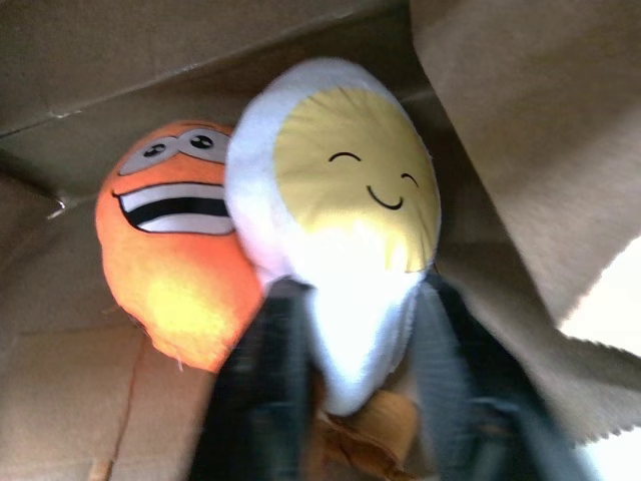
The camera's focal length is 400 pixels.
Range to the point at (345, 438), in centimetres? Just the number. 9.7
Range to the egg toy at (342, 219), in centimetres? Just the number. 8.3
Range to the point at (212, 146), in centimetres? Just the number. 13.0
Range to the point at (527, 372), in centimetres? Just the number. 6.5
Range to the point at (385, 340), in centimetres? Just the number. 8.7
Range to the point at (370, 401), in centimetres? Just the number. 9.9
